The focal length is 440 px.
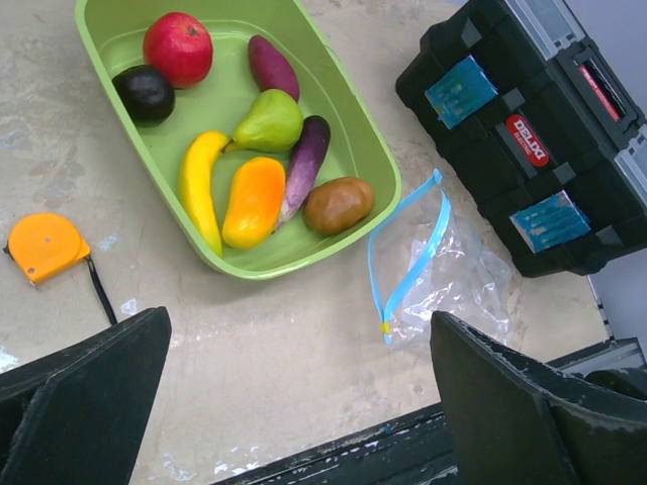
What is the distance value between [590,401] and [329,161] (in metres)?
0.537

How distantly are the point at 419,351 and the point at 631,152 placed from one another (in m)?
0.386

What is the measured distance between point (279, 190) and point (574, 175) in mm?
385

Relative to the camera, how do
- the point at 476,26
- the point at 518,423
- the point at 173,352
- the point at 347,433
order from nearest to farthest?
the point at 518,423 → the point at 173,352 → the point at 347,433 → the point at 476,26

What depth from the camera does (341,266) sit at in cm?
55.6

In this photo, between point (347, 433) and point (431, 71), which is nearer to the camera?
point (347, 433)

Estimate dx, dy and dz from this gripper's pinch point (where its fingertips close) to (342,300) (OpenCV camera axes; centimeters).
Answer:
(3.2, 4.7, 39.3)

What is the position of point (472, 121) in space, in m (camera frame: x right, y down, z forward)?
(0.210, -0.170, 0.613)

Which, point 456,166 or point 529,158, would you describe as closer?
point 529,158

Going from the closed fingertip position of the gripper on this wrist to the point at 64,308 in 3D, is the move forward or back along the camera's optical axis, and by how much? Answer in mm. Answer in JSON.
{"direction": "forward", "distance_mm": 251}

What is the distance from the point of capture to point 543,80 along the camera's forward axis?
1.798 feet

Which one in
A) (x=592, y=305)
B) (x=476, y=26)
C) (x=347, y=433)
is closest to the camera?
(x=347, y=433)

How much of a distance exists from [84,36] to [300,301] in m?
0.347

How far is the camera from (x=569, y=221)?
58.8 cm

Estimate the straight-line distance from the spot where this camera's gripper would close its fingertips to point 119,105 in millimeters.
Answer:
344

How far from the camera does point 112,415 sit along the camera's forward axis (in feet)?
0.347

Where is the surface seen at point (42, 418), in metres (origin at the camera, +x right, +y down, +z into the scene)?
(-0.052, 0.032, 0.079)

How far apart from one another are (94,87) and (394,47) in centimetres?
48.7

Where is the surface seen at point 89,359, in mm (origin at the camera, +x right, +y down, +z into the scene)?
(-52, 26, 95)

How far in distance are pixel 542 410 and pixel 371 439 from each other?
47.0 centimetres

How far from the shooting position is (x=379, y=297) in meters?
0.552

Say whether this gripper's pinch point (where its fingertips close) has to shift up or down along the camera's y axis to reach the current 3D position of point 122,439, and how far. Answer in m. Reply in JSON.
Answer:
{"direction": "down", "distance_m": 0.026}

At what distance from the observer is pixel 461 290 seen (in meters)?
0.623

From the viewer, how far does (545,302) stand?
0.719 m

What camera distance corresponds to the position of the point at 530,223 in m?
0.624

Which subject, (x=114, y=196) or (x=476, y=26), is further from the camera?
(x=476, y=26)

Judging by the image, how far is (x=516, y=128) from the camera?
592mm
